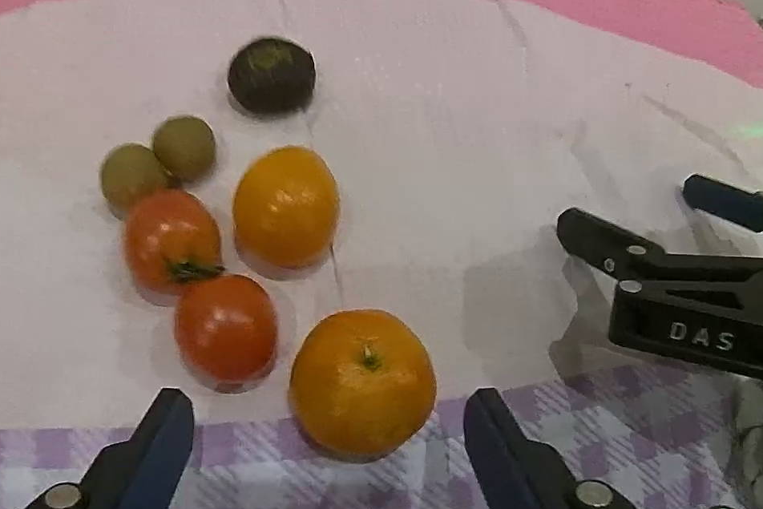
For someone standing across from the camera and looking straight back at it, is the orange at [363, 383] to the left or right of the green round fruit at [184, 148]?
=> left
To put a marker next to the green round fruit at [184, 148] on the side farthest from the orange at [363, 383], should it go on the left or right of the green round fruit at [184, 148] in the photo?
=> left
If the photo were rotated 90 degrees clockwise, which would be further left: the green round fruit at [184, 148] or the orange at [363, 383]?
=> the orange
If you spun the picture half a turn, which of the green round fruit at [184, 148] or the orange at [363, 383] would sit higher in the frame?
=> the orange
